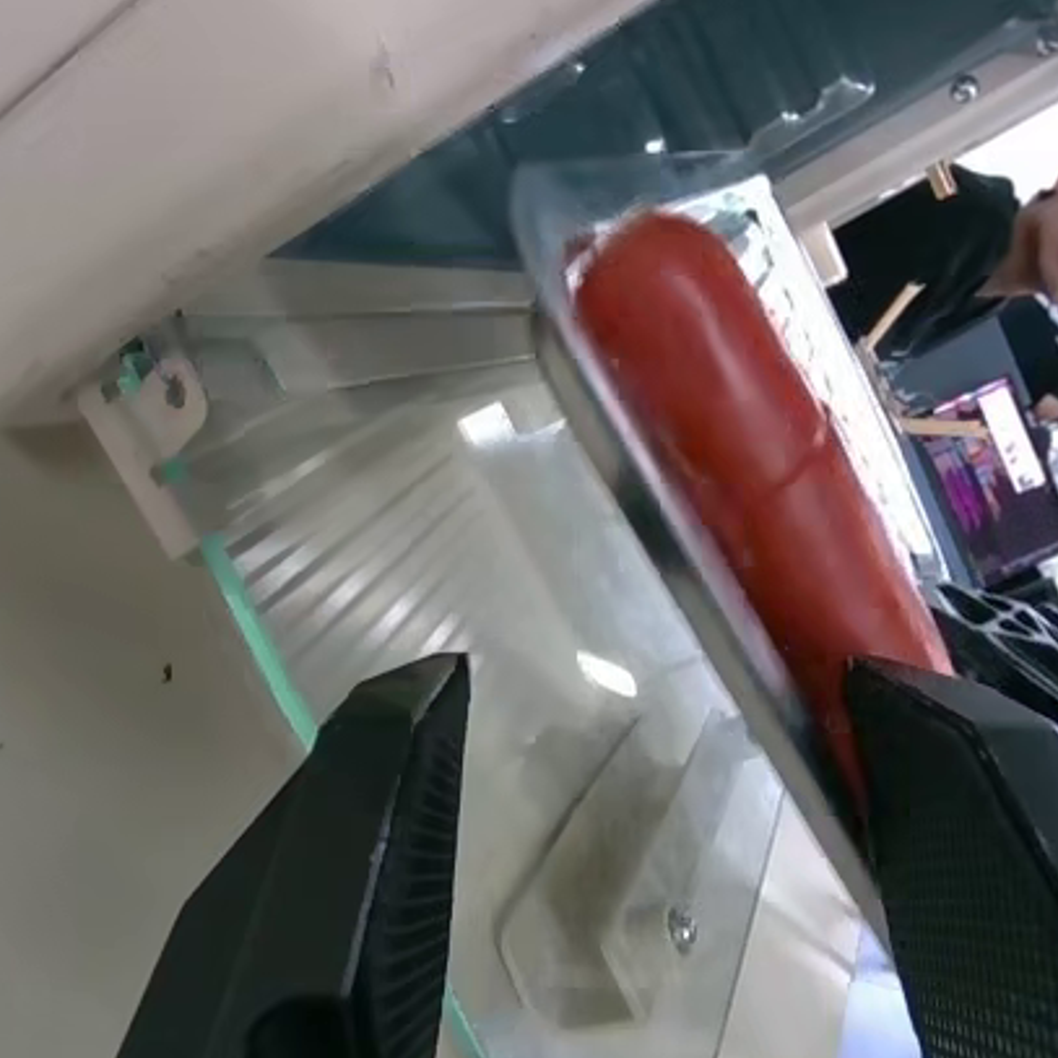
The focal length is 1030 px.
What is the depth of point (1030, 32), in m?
0.291
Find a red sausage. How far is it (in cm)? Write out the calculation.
Location: (671, 315)
Endpoints: (708, 529), (842, 449)
Apparent size = sqrt((842 - 708)**2 + (529 - 449)**2) = 156 px
Physical size ~ 1.6 cm
Depth = focal length * physical size / apparent size = 1030 * 1.6 / 156 = 10.6 cm
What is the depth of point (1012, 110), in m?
0.311
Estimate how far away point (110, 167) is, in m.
0.092
